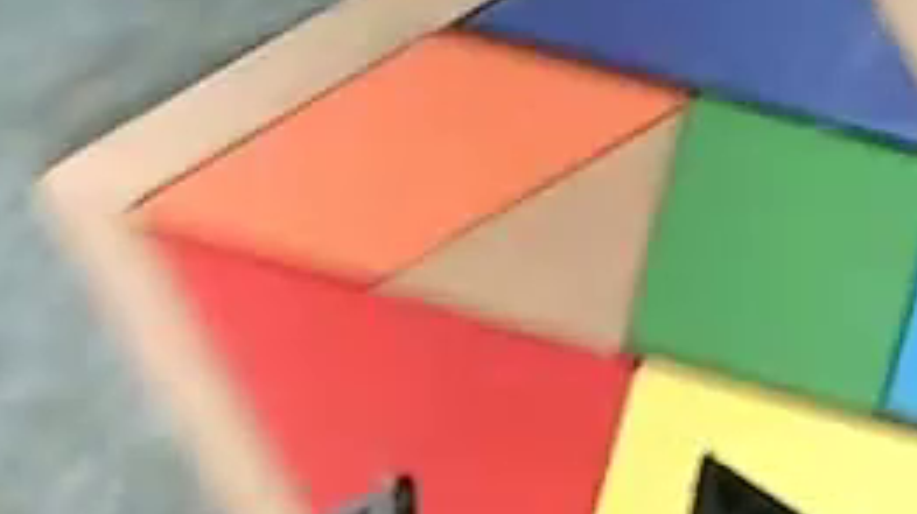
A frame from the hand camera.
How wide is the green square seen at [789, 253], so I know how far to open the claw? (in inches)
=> 1.5 in.
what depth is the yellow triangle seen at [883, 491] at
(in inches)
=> 8.4 in.
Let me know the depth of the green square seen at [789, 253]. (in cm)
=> 21.3 cm.
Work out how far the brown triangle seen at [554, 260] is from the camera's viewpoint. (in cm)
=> 21.4 cm.
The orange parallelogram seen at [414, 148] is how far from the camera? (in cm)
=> 21.4 cm.
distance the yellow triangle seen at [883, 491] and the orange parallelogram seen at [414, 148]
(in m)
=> 0.079 m.
